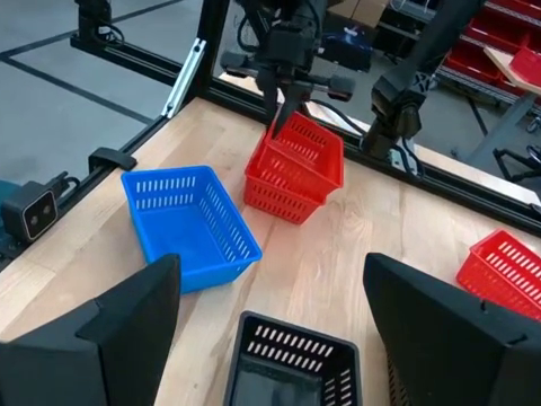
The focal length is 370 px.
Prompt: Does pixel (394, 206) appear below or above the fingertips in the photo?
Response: In the photo, pixel (394, 206) is above the fingertips.

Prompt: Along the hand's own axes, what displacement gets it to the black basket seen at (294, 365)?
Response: Looks like 1.7in to the right, 8.3in down and 7.0in forward.

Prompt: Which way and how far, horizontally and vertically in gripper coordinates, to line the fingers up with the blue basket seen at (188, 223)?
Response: The alignment correction needed for the blue basket seen at (188, 223) in the gripper's own frame is 2.8in to the left and 4.9in down.

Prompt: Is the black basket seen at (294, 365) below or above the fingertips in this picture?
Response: The black basket seen at (294, 365) appears below the fingertips in the picture.

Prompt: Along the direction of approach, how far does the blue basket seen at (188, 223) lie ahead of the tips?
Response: 12.7in in the pointing direction.

